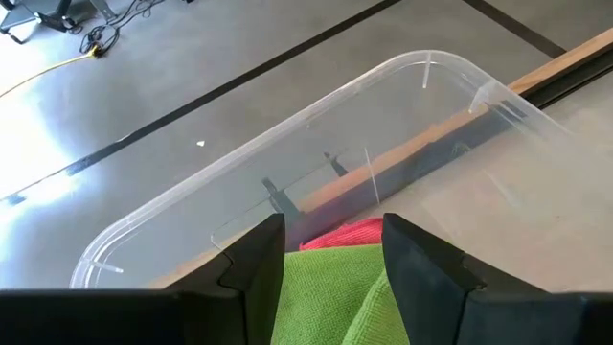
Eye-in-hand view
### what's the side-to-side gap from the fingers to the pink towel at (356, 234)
right 3.0 centimetres

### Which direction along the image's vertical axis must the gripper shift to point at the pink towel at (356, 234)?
down

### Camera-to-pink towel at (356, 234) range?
26.1 centimetres

